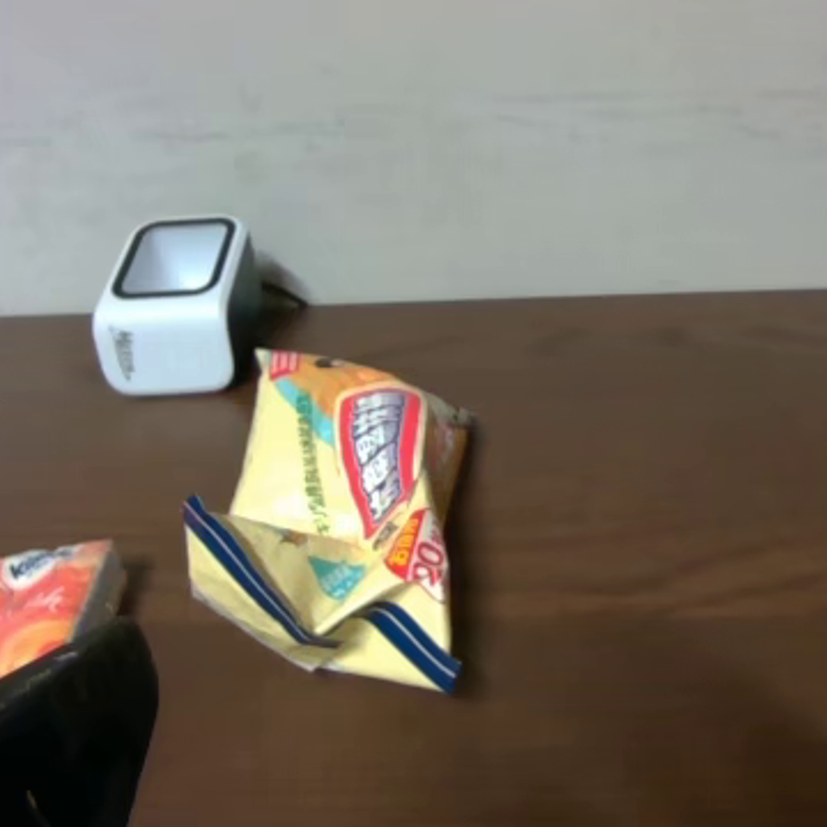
The real width of the white barcode scanner is roughly 10.9 cm.
Depth-wise, of the white barcode scanner and the yellow snack bag, the nearer is the yellow snack bag.
